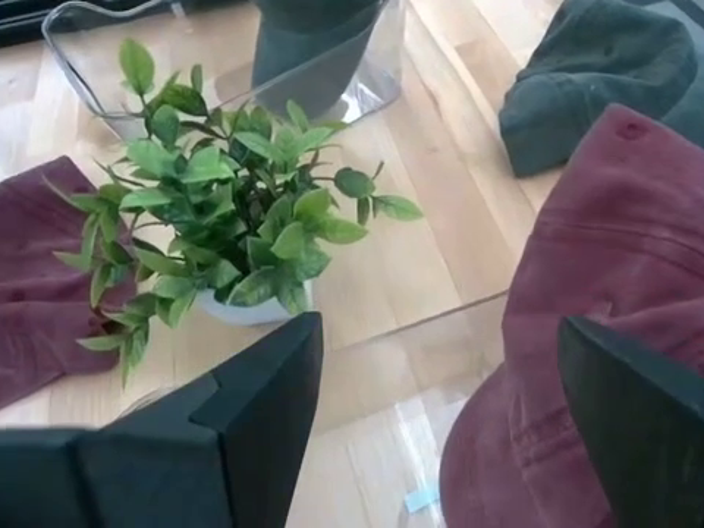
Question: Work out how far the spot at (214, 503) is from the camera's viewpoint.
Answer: 6.3 cm

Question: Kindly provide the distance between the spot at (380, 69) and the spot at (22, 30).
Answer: 43.4 cm

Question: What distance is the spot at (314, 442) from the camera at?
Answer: 29.2 cm

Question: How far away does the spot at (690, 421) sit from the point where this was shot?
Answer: 6.1 cm

